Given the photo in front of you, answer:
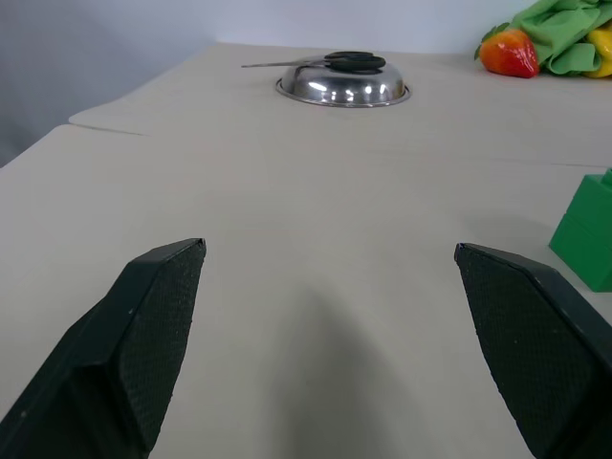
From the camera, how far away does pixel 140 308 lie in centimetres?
6.4

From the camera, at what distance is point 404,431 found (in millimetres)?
114

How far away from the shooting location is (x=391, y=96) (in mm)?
406

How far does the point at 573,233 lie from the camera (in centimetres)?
18.9

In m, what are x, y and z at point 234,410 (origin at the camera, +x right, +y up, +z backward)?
(-0.022, -0.057, -0.118)

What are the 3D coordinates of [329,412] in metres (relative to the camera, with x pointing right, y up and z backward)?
(0.008, -0.058, -0.120)

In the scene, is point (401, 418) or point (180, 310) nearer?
point (180, 310)

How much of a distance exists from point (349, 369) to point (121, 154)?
241mm

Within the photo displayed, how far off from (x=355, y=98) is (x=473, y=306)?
0.342 metres

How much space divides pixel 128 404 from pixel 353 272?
0.126 m

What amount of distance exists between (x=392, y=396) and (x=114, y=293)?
0.314 feet

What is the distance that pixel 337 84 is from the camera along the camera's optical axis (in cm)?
39.5

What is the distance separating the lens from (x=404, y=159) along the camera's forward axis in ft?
0.938

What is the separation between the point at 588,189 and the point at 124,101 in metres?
0.410

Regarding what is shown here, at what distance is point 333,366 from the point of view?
0.134 m

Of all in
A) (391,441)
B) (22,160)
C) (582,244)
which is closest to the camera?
(391,441)

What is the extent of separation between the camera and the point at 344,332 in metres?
0.147

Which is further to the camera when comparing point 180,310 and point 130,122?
point 130,122

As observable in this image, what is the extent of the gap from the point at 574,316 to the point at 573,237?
0.155m

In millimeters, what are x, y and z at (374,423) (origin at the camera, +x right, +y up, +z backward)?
(21, -60, -117)

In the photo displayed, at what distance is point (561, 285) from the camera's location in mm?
71

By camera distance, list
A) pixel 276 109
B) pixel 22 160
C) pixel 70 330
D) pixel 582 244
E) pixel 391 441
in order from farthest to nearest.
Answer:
pixel 276 109 → pixel 22 160 → pixel 582 244 → pixel 391 441 → pixel 70 330
